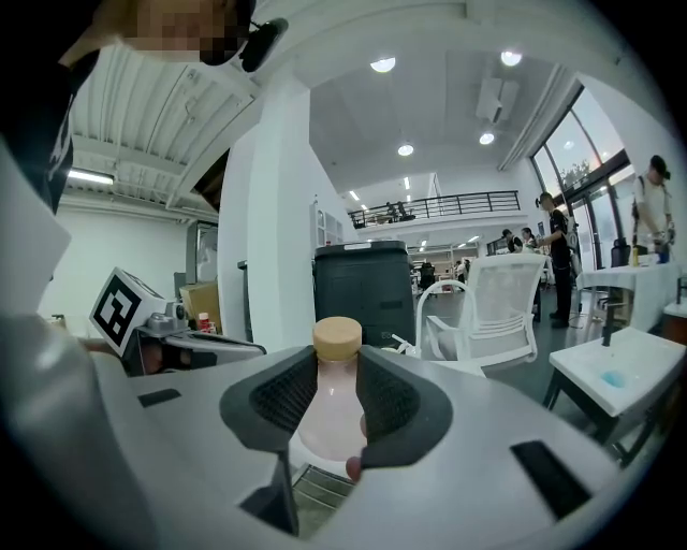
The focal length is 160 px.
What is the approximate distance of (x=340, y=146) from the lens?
432.8cm

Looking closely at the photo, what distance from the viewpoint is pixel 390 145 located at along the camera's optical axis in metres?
4.334

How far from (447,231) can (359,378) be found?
253.24 inches

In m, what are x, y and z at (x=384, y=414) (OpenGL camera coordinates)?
(0.024, -0.079, -0.070)

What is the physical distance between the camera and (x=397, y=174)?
5321 mm

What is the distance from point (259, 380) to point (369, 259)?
79.5 centimetres

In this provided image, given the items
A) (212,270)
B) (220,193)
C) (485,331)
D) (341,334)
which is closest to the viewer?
(341,334)

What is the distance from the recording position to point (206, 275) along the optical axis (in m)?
1.760

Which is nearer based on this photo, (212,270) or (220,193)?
(212,270)

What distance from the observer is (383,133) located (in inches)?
154.72

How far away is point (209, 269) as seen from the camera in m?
1.811

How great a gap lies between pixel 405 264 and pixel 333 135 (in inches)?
196.66

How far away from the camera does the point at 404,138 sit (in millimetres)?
4027

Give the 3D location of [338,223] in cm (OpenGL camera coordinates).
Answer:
(-5.4, 87.0, -297.7)

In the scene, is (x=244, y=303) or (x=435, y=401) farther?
(x=244, y=303)

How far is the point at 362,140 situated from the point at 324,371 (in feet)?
18.895

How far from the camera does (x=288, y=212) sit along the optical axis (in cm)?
68.7
